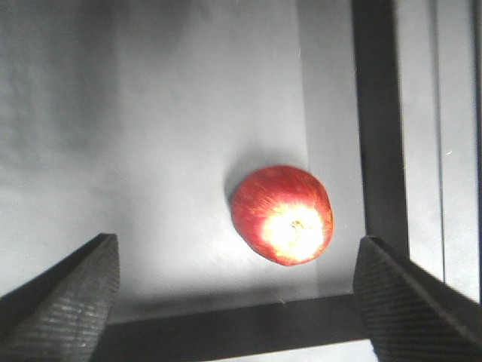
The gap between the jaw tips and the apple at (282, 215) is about 121 millimeters.
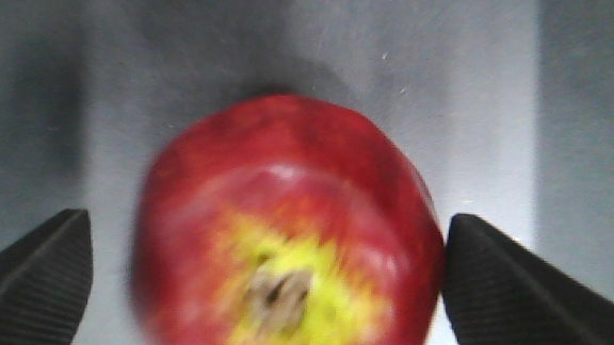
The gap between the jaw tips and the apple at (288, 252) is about 19 millimeters.
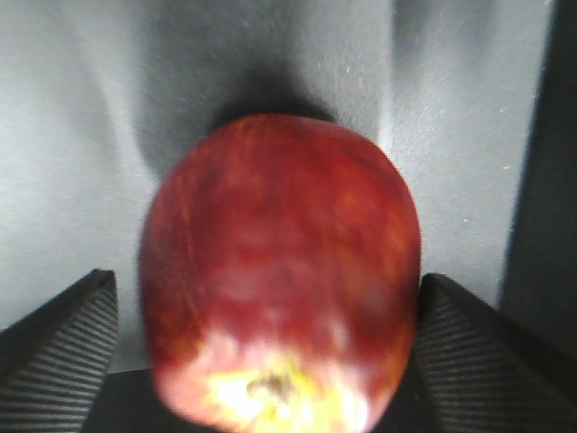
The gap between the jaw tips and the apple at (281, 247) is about 30 millimeters.
